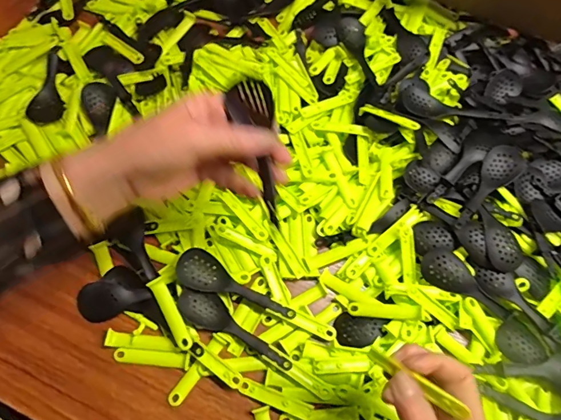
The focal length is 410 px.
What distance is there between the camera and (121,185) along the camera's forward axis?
1.013ft

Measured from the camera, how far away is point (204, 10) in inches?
23.41

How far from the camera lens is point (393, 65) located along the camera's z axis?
54.1 centimetres

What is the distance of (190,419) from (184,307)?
10.5 centimetres

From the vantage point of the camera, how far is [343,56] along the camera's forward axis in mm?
553

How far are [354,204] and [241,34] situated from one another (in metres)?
0.296

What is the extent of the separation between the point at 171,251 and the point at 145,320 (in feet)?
0.254

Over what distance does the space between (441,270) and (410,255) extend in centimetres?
3.6

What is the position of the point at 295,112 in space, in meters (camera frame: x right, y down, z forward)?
(0.019, -0.123, 0.514)

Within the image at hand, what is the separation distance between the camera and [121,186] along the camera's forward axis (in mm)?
310

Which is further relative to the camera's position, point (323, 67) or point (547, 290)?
point (323, 67)

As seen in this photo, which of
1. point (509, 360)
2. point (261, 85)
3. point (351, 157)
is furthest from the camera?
point (351, 157)

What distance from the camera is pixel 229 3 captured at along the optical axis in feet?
1.977

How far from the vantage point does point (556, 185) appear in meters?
0.477

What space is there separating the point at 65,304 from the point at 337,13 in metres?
0.505

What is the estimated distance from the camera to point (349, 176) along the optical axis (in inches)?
19.11

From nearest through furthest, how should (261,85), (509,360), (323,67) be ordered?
(261,85) < (509,360) < (323,67)

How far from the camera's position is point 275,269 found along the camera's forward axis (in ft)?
1.458

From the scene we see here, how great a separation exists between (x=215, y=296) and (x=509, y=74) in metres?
0.456

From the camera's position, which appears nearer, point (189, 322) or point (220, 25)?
point (189, 322)

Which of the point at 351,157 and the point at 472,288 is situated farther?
the point at 351,157

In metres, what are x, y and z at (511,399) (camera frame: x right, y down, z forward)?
(0.228, 0.187, 0.401)

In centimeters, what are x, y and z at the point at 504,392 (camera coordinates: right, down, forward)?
(21.9, 17.8, 39.8)
